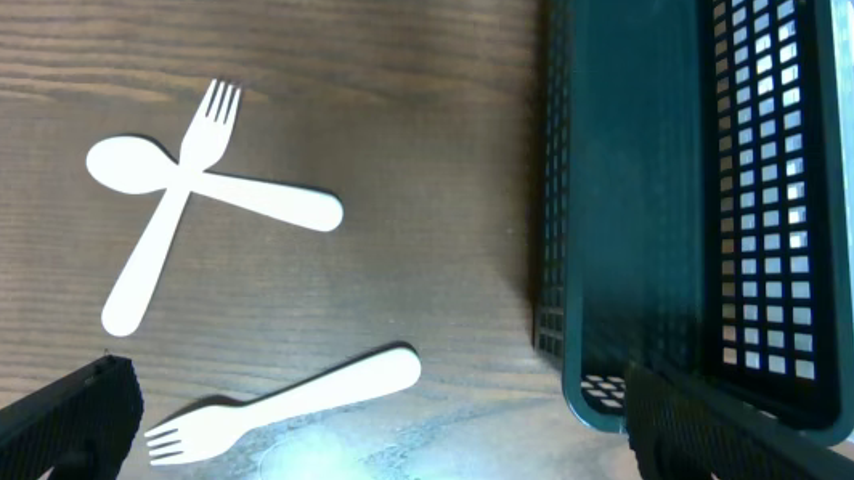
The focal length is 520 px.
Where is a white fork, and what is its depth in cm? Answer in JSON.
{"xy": [288, 400], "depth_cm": 29.8}
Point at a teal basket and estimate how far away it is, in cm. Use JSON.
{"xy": [628, 153], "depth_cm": 32.8}
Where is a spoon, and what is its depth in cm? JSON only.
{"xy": [267, 201], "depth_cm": 31.7}
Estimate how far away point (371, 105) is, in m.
0.33
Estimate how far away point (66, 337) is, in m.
0.30
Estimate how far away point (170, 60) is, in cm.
33.2
